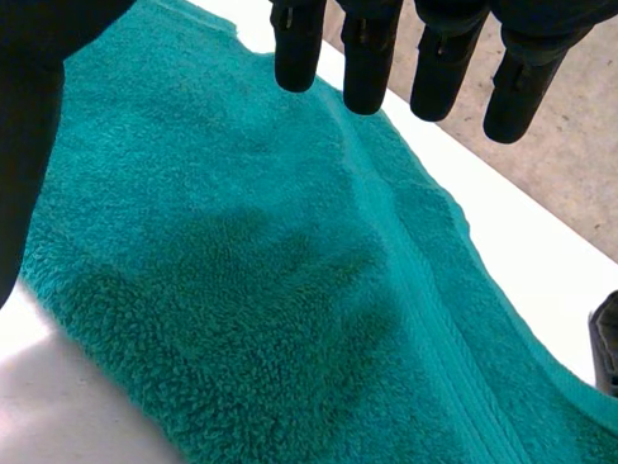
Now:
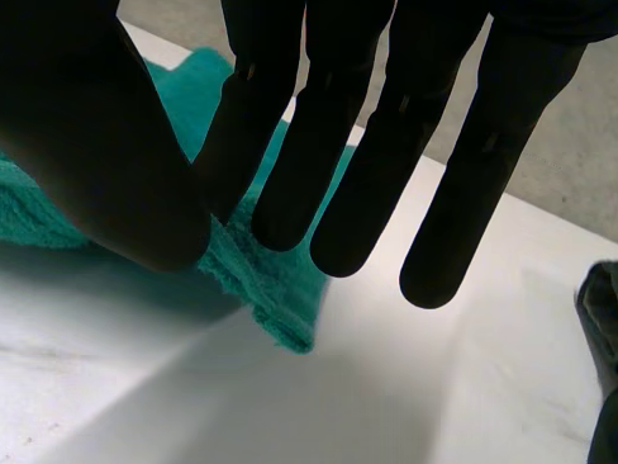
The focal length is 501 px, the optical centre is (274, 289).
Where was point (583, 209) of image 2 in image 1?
[611, 239]
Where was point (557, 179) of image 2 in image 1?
[596, 206]
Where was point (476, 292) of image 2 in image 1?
[509, 293]
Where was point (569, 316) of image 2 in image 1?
[581, 330]
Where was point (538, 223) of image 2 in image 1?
[569, 243]
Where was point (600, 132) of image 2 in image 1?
out of view
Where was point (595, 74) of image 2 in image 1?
out of view
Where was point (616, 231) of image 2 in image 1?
out of view
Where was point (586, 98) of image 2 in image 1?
out of view
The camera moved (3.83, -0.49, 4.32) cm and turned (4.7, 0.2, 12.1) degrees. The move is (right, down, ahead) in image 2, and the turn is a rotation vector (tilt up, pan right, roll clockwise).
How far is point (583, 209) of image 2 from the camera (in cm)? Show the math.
In image 1: (611, 239)
Lens distortion: small
Corrected for the turn = (611, 239) rotated by (-4.7, -0.2, -12.1) degrees = (592, 212)
Parallax in x = 592 - 583 = 9 px, too small to triangulate
Depth by eye ≈ 51.7 cm
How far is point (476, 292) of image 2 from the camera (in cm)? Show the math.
In image 1: (509, 293)
Lens distortion: small
Corrected for the turn = (509, 293) rotated by (-4.7, -0.2, -12.1) degrees = (507, 285)
Parallax in x = 507 - 476 = 31 px
Pixels from centre = 507 - 274 = 233 px
Depth = (focal length × move right - pixels from centre × move ahead) / parallax = (501 × 3.83 - 233 × 4.32) / 31 = (1918.83 - 1006.56) / 31 = 912.27 / 31 = 29.4 cm
